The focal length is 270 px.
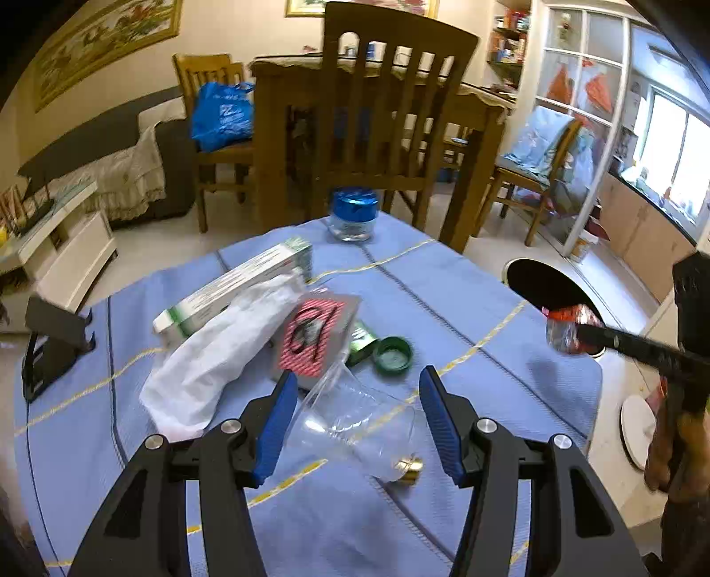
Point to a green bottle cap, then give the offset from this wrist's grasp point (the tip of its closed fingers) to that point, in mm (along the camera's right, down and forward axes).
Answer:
(393, 353), offset (32, 6, 99)

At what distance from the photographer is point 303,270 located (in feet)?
0.890

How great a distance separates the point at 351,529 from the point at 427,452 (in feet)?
0.256

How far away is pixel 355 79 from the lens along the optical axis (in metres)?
0.526

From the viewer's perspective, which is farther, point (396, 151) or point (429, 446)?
point (396, 151)

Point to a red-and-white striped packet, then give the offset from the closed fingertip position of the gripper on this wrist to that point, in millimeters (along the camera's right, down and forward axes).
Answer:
[315,337], offset (-31, -10, 74)

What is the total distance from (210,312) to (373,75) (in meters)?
0.714

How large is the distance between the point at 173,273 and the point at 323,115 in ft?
1.963

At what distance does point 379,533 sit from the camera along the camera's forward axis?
0.426 feet

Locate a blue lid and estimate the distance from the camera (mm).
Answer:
(354, 215), 341 mm

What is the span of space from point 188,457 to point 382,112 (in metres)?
0.803

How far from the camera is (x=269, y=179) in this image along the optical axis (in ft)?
2.410

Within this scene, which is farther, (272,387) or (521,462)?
(272,387)

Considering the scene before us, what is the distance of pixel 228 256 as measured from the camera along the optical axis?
12.14 inches

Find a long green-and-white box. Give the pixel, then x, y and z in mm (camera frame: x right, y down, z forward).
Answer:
(231, 283), at (-107, -19, 214)

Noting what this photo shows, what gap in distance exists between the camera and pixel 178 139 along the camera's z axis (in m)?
1.001

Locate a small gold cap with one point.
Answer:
[409, 466]

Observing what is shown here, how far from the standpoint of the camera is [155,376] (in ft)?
0.498

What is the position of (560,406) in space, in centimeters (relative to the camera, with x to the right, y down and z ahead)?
(20.2, 10.0, 20.1)

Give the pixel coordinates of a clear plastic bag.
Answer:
[351, 417]

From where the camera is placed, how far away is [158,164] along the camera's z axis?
3.356 ft

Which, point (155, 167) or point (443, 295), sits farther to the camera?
point (155, 167)

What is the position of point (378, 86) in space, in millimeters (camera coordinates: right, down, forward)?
(58, -581, 545)
